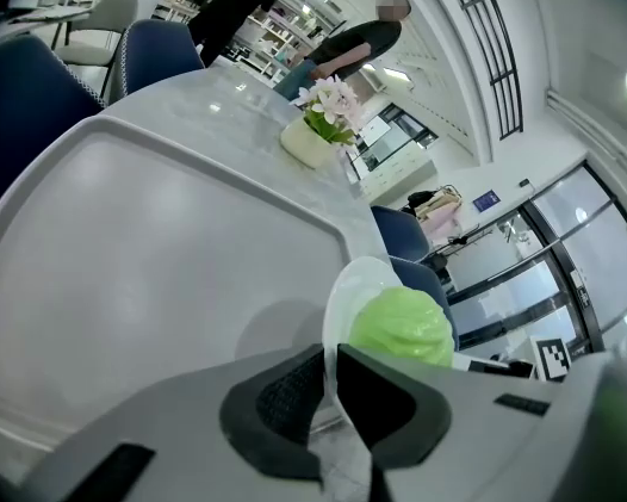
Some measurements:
[request] Find the distance between pixel (228, 202) and pixel (414, 171).
[1] 6.8 m [2] 1.6 m [3] 4.2 m [4] 2.6 m
[reply] 3
[request] Does pixel (496, 235) lie farther from the camera than pixel (230, 340)?
[1] Yes [2] No
[reply] 1
[request] what is distance of pixel (393, 142) to the camera
[1] 2.0 m [2] 4.4 m
[reply] 2
[request] I want the one farther from the camera, pixel (343, 103) or pixel (228, 202).
[1] pixel (343, 103) [2] pixel (228, 202)
[reply] 1
[request] distance pixel (402, 148) and pixel (496, 235)
[1] 2.8 m [2] 1.5 m
[reply] 1
[request] In this picture, how far from the camera is pixel (402, 148)?
[1] 6.9 m [2] 3.7 m
[reply] 2
